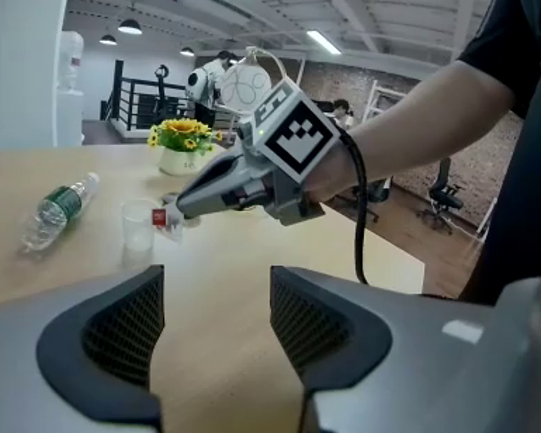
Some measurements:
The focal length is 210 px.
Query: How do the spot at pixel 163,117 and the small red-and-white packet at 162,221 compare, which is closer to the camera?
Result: The small red-and-white packet at 162,221 is closer to the camera.
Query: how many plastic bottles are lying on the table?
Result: There is one plastic bottle lying on the table.
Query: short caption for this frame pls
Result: Handheld gripper at work over an office table
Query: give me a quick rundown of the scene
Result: A person's arm is working a handheld gripper with a black-and-white marker cube over a light wood table. On the table are a clear bottle on its side, a clear cup and a pot of yellow flowers. Behind it is an open office with a brick wall, hanging lamps and a few people.
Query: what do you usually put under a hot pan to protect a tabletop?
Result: A trivet
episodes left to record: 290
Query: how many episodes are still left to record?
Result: 290 episodes
